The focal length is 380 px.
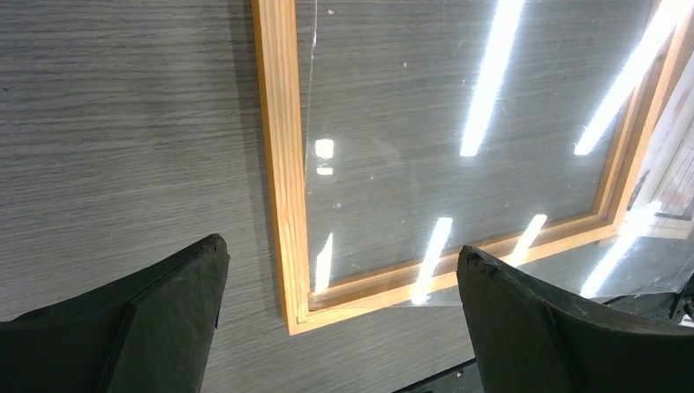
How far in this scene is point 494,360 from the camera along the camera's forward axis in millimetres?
109

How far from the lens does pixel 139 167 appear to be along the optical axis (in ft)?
0.64

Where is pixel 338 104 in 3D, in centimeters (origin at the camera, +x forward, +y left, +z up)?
(22.8, 0.5, 5.5)

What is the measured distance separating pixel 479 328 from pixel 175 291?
0.09 meters

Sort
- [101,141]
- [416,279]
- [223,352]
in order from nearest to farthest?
[101,141], [223,352], [416,279]

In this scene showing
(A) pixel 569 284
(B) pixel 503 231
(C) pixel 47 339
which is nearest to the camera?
(C) pixel 47 339

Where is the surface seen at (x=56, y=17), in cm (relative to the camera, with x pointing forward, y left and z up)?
(16.2, 12.3, 7.6)

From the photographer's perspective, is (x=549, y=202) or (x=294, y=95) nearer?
(x=294, y=95)

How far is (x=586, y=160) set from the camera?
13.45 inches

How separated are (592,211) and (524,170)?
0.12 meters

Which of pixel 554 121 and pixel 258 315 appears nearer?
pixel 258 315

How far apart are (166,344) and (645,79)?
1.364 ft

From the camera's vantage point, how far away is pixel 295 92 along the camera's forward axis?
0.20 m

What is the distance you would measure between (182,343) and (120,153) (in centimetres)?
12.4

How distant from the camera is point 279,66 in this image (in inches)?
7.57

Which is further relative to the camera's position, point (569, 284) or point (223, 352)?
point (569, 284)

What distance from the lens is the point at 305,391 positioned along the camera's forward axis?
0.30 m

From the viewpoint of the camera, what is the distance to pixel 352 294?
0.28 m

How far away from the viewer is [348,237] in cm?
26.6

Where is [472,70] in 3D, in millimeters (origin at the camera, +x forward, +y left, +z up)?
(258, -85, 85)

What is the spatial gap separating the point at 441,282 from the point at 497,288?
204mm

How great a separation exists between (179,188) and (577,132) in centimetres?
31.4

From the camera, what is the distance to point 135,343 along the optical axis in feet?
0.27
